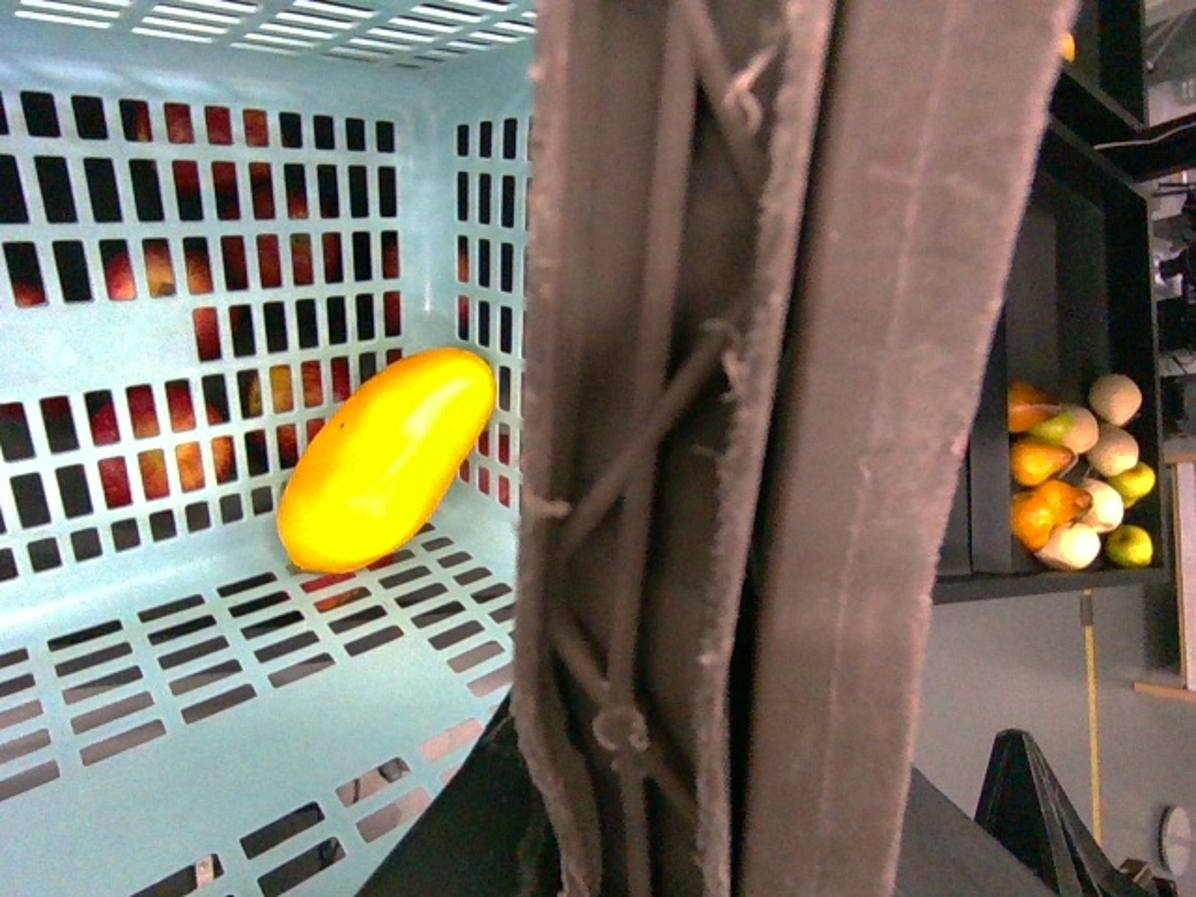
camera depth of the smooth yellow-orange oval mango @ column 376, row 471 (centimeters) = 30
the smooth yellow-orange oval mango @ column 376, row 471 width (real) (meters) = 0.05
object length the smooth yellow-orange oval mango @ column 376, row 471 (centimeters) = 11
